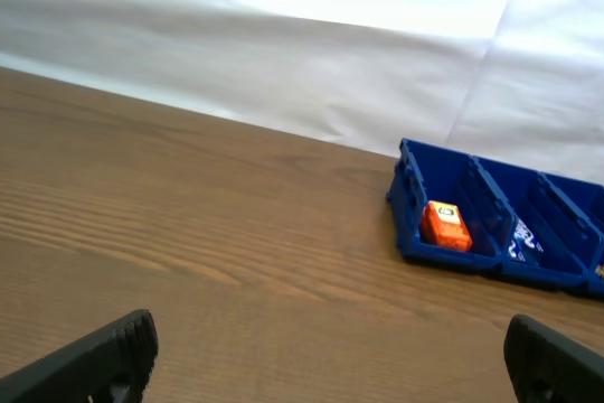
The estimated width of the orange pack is 2.0 inches.
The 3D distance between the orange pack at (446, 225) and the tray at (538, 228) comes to 6.3 inches.
